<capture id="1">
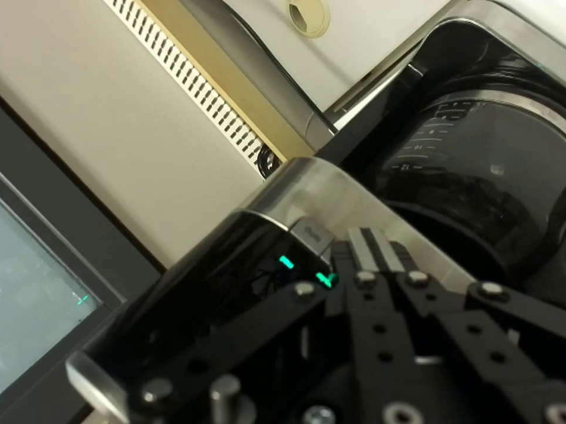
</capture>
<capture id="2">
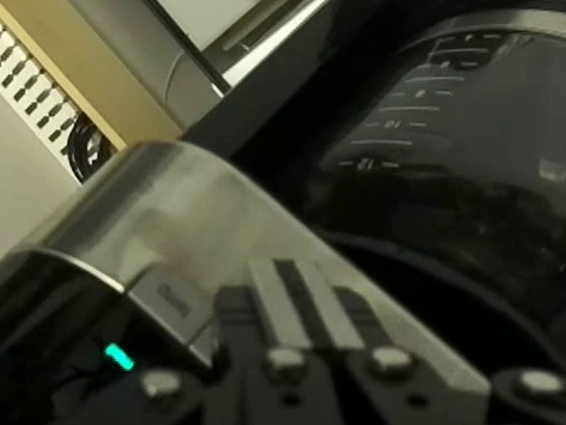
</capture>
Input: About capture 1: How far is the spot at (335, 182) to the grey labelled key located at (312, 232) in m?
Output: 0.032 metres
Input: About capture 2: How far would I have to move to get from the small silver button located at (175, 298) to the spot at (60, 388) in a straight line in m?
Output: 0.029 metres
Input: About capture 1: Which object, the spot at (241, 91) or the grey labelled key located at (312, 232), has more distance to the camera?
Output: the spot at (241, 91)
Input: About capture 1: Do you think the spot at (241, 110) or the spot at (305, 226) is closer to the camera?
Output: the spot at (305, 226)
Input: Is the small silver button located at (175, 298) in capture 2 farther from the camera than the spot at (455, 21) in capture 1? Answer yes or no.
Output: no
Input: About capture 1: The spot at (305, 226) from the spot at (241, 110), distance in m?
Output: 0.424 metres
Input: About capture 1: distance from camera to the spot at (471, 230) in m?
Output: 0.248 metres
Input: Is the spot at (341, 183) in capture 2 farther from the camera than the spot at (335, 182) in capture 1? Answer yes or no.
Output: yes
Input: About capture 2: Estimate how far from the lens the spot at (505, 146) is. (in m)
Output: 0.284 metres
